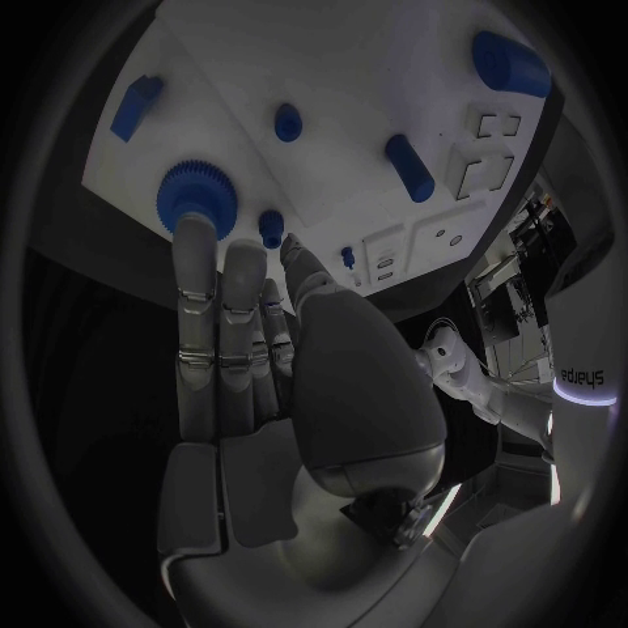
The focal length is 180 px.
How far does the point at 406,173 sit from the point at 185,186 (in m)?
0.14

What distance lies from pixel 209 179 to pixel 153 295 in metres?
0.19

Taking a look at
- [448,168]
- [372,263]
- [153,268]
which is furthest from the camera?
[372,263]

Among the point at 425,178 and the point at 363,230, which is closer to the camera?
the point at 425,178

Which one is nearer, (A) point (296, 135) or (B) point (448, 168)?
(A) point (296, 135)

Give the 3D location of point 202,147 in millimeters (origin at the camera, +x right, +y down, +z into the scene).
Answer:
(-69, -85, 80)

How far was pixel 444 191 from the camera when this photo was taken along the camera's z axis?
5.48 inches

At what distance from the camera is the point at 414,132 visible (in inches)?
3.26

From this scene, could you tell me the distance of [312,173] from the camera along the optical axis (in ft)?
0.35

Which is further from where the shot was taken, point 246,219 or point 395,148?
point 246,219

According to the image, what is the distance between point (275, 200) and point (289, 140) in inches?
2.49

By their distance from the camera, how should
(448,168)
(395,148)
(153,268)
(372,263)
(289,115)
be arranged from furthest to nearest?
(372,263), (153,268), (448,168), (395,148), (289,115)

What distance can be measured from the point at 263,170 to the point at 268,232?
40 mm

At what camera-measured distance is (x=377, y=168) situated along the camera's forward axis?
0.350 ft

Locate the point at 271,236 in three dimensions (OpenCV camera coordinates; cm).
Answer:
(-3.1, -5.0, 13.6)

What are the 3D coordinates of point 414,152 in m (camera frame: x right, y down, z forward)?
(0.065, -0.081, 0.081)

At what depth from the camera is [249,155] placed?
94mm

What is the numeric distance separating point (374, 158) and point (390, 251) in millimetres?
129

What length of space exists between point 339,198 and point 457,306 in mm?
1541

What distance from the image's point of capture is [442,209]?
163 millimetres

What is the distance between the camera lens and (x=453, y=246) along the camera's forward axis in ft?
0.73

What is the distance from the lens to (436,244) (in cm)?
21.1

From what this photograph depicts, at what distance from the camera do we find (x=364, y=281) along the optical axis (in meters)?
0.29
